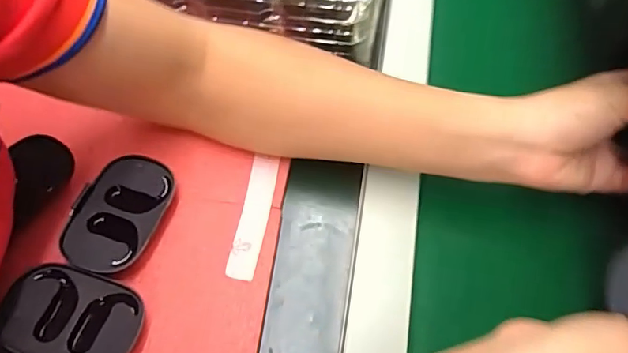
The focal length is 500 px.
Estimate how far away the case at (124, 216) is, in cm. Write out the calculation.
Edge pixels: (149, 158), (85, 271)
Real span ~ 9.1 cm
Span in the image = sqrt((149 - 85)**2 + (271 - 158)**2) = 130 px
Distance from the camera = focal length * real span / span in the image = 500 * 9.1 / 130 = 35.0 cm
